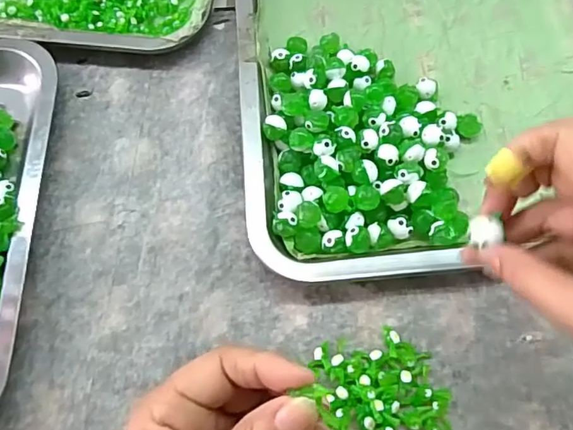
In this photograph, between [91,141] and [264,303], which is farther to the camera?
[91,141]

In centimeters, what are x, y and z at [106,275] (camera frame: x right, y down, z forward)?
(-10.8, 3.5, 30.8)

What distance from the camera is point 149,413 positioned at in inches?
8.15

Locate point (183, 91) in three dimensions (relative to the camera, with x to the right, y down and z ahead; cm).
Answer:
(-7.5, -9.0, 35.3)

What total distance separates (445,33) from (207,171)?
20.9 centimetres

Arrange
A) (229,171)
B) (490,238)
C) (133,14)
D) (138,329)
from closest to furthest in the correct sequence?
1. (490,238)
2. (138,329)
3. (229,171)
4. (133,14)

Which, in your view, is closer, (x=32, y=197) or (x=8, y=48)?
(x=32, y=197)

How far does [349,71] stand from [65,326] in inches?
9.43

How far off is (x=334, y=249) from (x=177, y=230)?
0.099 meters

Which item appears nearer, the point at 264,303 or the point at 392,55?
the point at 264,303

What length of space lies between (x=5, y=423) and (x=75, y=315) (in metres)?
0.061

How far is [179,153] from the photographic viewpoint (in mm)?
336

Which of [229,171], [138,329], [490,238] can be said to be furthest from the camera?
[229,171]

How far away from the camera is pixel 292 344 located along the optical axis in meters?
0.296

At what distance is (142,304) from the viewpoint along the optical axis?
30.4 centimetres

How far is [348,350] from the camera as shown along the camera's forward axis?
293mm

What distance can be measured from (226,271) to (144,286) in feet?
0.162

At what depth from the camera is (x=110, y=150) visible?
0.336 m

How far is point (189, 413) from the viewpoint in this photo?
0.208 meters

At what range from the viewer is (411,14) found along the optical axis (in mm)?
375

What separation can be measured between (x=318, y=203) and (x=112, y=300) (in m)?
0.135

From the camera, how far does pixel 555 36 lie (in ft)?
1.186

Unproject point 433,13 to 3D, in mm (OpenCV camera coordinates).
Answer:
(115, -159, 375)
